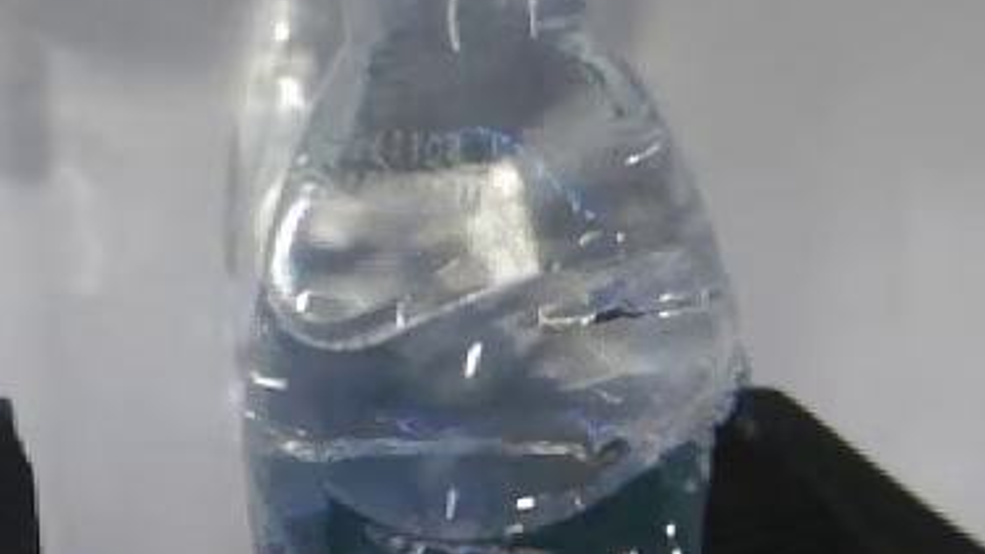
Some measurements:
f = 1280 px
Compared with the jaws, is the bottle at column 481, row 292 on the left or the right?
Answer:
right
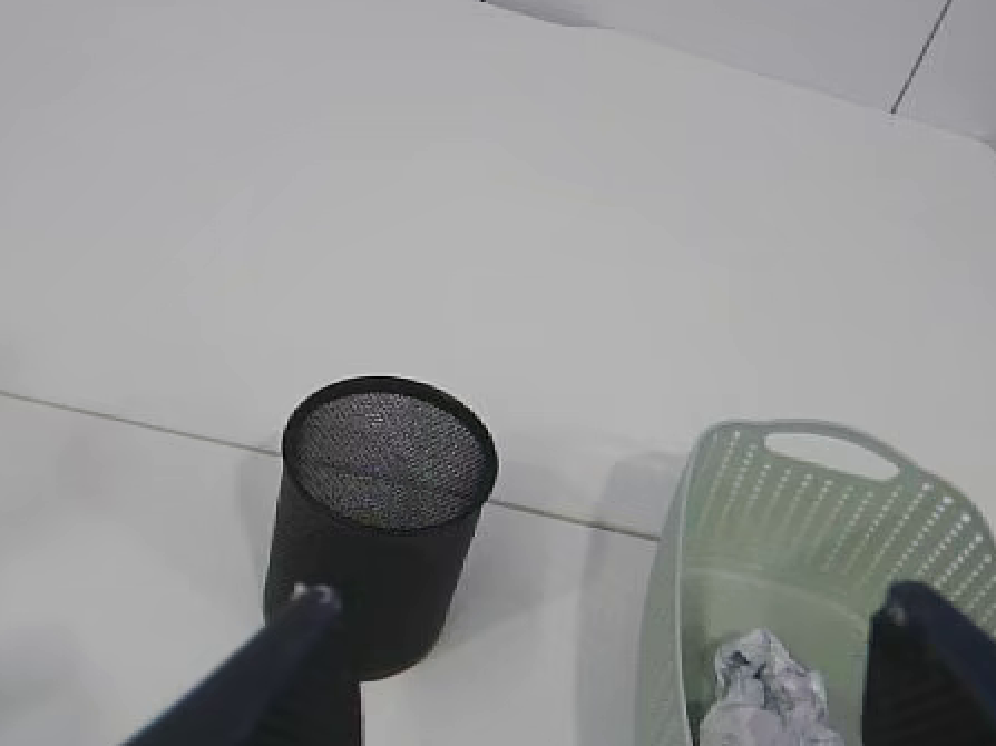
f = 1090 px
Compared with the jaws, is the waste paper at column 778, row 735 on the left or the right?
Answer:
right
